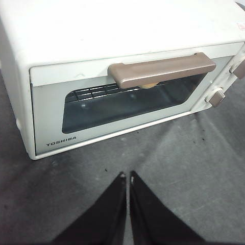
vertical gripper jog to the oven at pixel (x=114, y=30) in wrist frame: 8 cm up
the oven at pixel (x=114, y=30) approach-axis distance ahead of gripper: 15 cm
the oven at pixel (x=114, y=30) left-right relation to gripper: left
